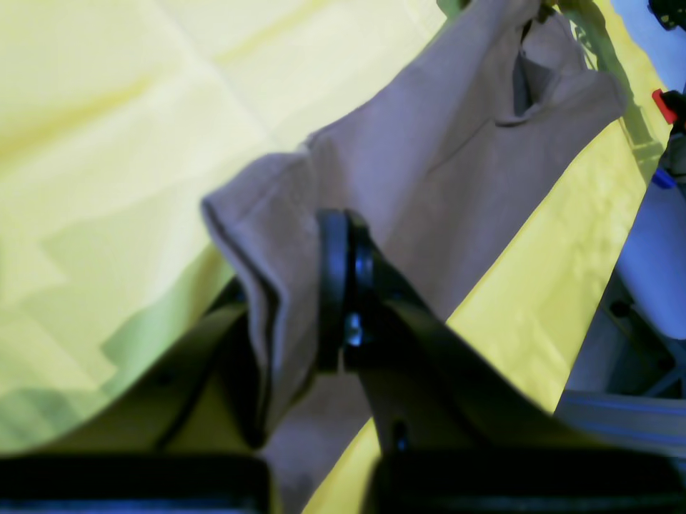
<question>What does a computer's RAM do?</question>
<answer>RAM temporarily holds the data and programs a computer is currently using.</answer>
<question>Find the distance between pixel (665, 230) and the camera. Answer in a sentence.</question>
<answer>The depth of pixel (665, 230) is 1231 mm.</answer>
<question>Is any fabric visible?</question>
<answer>Yes, it is.</answer>
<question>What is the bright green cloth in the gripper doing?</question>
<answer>The cloth at the gripper is greyish-purple, not bright green, and it is bunched up at the jaws.</answer>
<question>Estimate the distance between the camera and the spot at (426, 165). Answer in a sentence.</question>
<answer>From the lens, the spot at (426, 165) is about 314 mm away.</answer>
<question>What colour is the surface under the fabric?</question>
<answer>The surface under the fabric is pale yellow.</answer>
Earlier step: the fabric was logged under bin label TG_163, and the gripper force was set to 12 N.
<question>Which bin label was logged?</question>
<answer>TG_163</answer>
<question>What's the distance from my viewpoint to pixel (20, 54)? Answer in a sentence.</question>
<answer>Looking through the camera, pixel (20, 54) is about 186 mm away.</answer>
